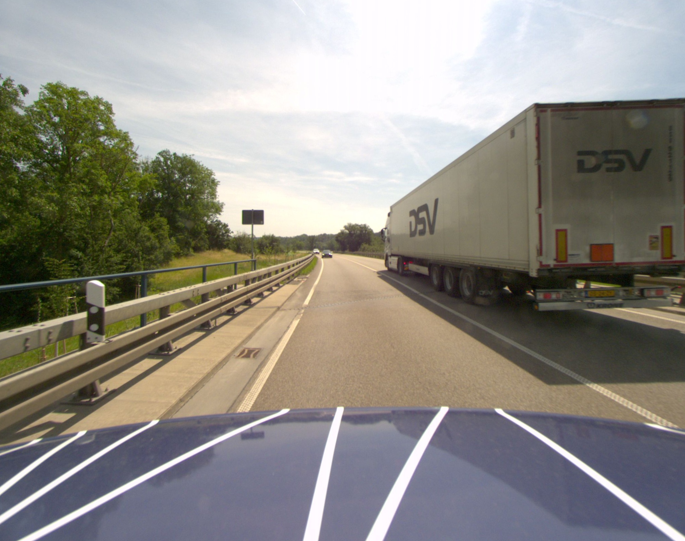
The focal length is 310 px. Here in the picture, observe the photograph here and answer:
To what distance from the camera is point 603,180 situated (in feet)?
12.3

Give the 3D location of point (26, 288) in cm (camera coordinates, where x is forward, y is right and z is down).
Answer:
(2465, -2523, 137)

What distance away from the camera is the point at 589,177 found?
13.0ft

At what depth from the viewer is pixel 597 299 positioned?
15.1 feet

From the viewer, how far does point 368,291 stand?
1154cm

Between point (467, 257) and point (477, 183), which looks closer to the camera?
point (477, 183)

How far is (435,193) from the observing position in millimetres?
10107

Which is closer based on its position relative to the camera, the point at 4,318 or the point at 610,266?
the point at 610,266

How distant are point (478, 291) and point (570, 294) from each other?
2755 millimetres

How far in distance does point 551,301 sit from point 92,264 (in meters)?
33.2

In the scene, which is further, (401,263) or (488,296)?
(401,263)

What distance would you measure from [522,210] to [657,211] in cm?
188

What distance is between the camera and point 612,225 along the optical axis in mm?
3696

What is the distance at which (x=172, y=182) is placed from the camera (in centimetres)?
5841

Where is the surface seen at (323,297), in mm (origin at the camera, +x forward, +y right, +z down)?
(10886, -664, 939)

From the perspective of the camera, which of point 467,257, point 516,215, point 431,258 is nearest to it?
point 516,215

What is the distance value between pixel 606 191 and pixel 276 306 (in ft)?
25.0

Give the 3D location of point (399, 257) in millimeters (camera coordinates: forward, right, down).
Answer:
(18135, 3342, -765)

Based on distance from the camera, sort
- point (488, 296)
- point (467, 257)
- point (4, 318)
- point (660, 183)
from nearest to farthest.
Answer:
1. point (660, 183)
2. point (488, 296)
3. point (467, 257)
4. point (4, 318)

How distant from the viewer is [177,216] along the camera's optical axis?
5632 centimetres

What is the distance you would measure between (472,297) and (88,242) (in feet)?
109

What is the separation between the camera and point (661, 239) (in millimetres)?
3696

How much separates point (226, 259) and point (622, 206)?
63.5 meters
